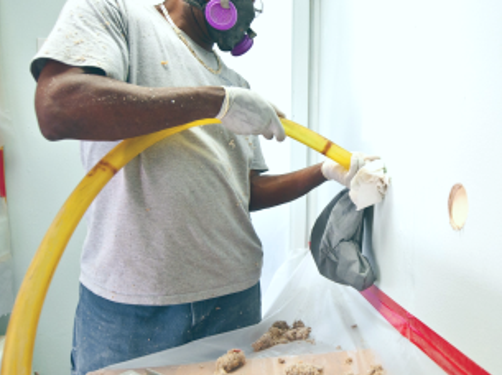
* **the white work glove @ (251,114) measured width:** 9cm.
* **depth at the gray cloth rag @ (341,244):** 117cm.
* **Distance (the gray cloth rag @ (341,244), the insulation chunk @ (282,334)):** 26cm.
